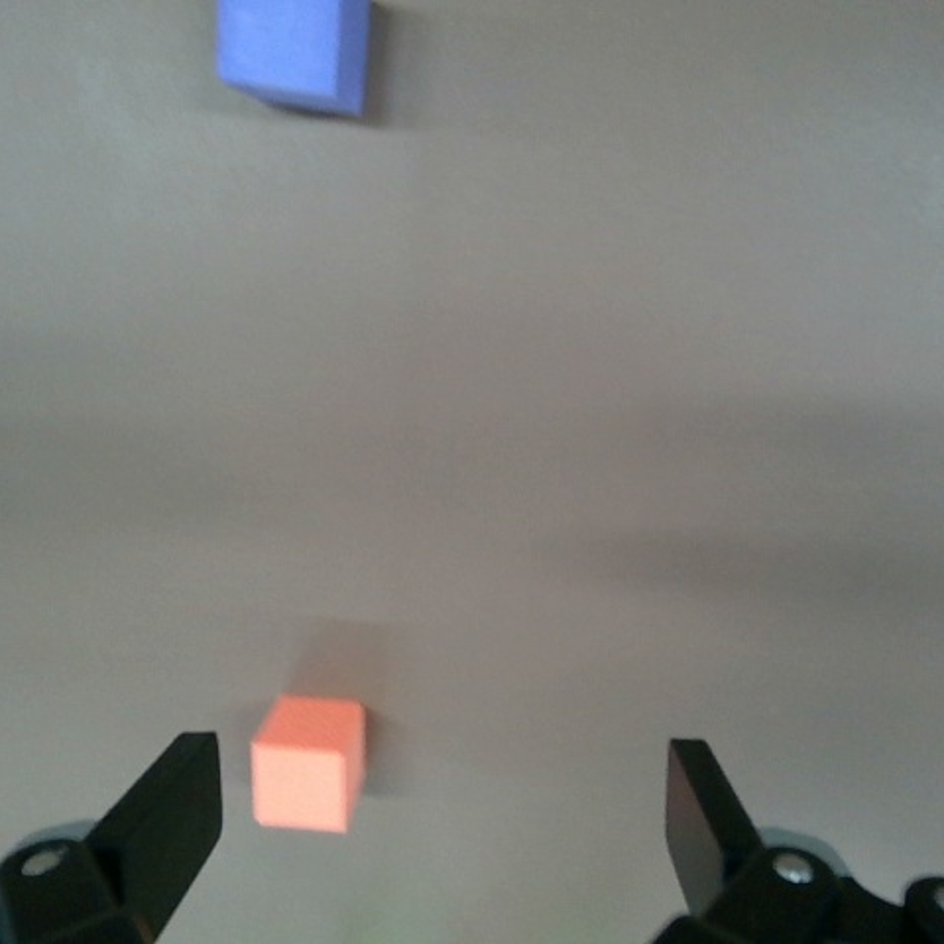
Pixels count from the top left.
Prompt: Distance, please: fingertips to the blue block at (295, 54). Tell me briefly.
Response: It measures 347 millimetres.

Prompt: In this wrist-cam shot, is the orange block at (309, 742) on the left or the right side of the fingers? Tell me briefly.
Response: Left for the orange block at (309, 742).

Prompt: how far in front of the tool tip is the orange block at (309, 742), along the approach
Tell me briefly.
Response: Around 323 millimetres to go.

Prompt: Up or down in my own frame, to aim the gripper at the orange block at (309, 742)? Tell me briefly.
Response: The gripper should go down.

